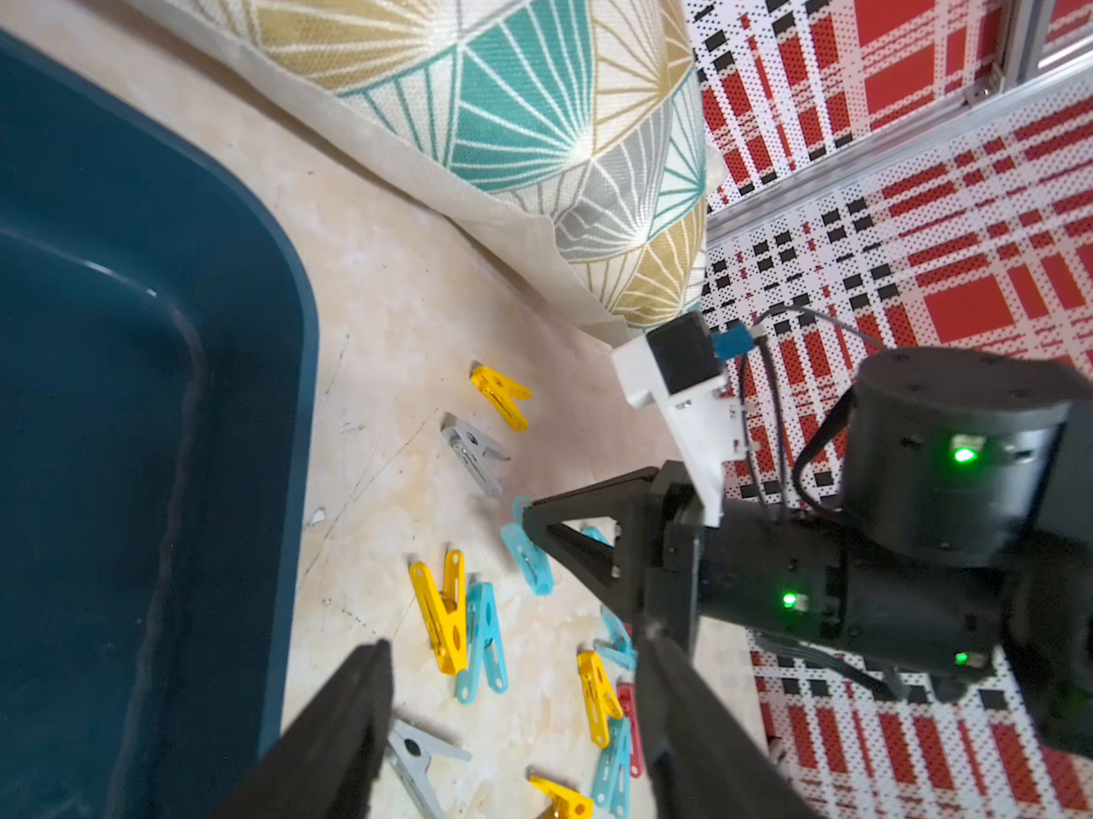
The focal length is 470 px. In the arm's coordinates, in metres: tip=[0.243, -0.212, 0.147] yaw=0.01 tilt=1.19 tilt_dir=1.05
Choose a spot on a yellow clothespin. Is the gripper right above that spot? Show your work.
Yellow clothespin: pixel (442, 607)
Spot straight below the gripper: (229, 660)
Offset right in the image ≈ 0.093 m
Offset up in the image ≈ 0.021 m
Image right, in the arm's axes = (cos(yaw), sin(yaw)) = (cos(0.01), sin(0.01)) = (1.000, 0.010)
Image up, in the arm's axes = (-sin(yaw), cos(yaw)) = (-0.010, 1.000)
Move = offset right · image right + offset up · image up = 0.093 · (1.000, 0.010) + 0.021 · (-0.010, 1.000) = (0.093, 0.022) m
New position = tip + move = (0.243, -0.212) + (0.093, 0.022) = (0.336, -0.190) m
Distance to move = √(0.093² + 0.022²) = 0.096 m
Lined up (within 0.02 m)? 0.096 ≥ 0.02, so no
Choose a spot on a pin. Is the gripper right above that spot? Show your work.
Pin: pixel (483, 619)
Spot straight below the gripper: (229, 660)
Offset right in the image ≈ 0.125 m
Offset up in the image ≈ 0.017 m
Image right, in the arm's axes = (cos(yaw), sin(yaw)) = (cos(0.01), sin(0.01)) = (1.000, 0.010)
Image up, in the arm's axes = (-sin(yaw), cos(yaw)) = (-0.010, 1.000)
Move = offset right · image right + offset up · image up = 0.125 · (1.000, 0.010) + 0.017 · (-0.010, 1.000) = (0.125, 0.018) m
New position = tip + move = (0.243, -0.212) + (0.125, 0.018) = (0.368, -0.194) m
Distance to move = √(0.125² + 0.018²) = 0.126 m
Lined up (within 0.02 m)? 0.126 ≥ 0.02, so no
